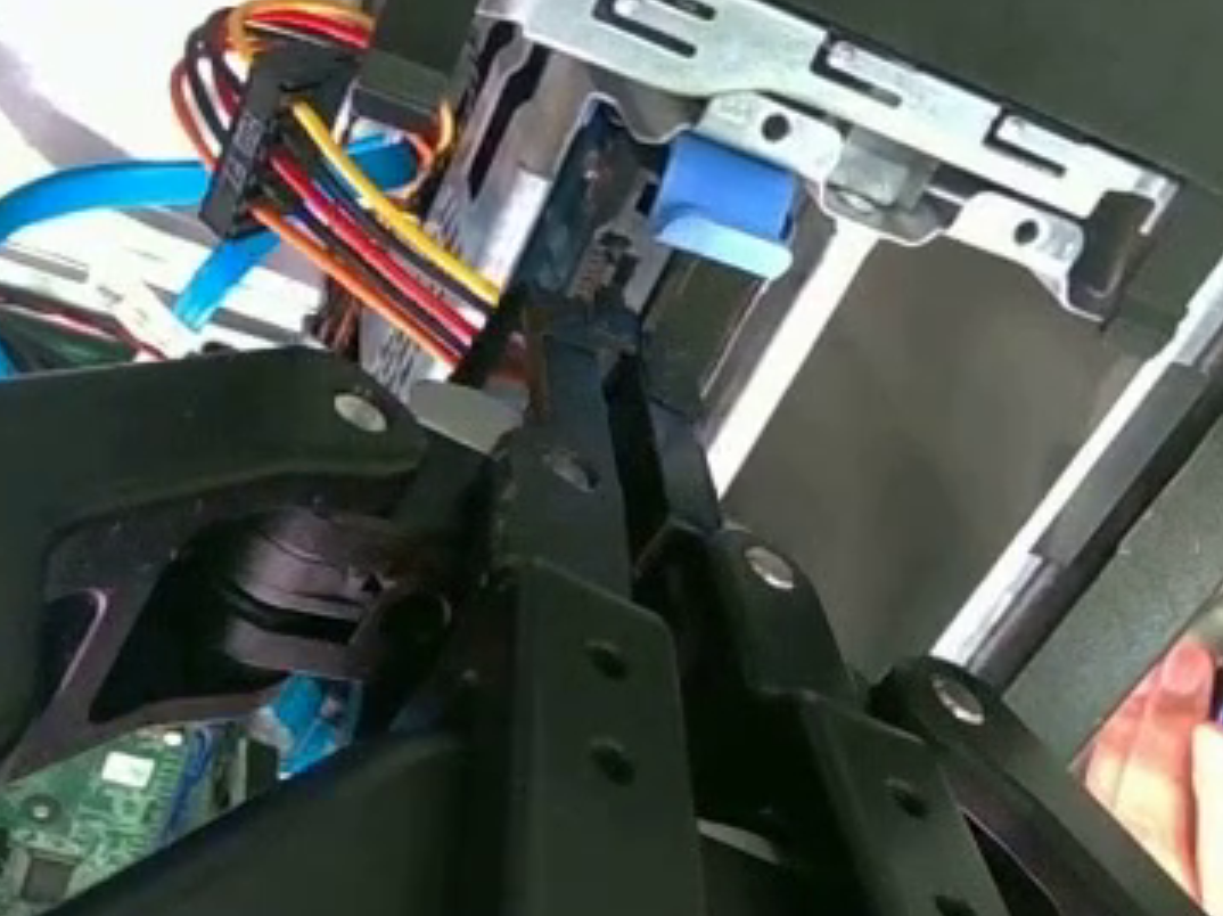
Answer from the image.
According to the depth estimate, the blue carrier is 16.1 centimeters from the camera.
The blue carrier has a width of 1.6 centimeters.
